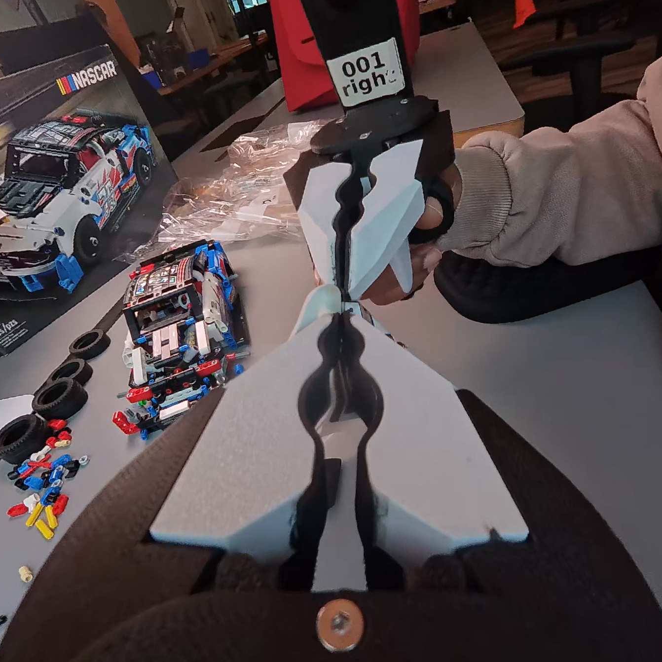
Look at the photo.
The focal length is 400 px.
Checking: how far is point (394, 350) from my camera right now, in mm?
I'd estimate 110 millimetres.

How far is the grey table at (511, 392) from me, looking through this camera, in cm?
Depth: 28 centimetres.

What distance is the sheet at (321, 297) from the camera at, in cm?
Close to 15 centimetres.

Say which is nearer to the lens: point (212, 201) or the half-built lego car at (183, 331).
The half-built lego car at (183, 331).

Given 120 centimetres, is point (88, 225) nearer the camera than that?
Yes

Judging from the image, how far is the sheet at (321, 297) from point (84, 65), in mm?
My estimate is 648 millimetres.

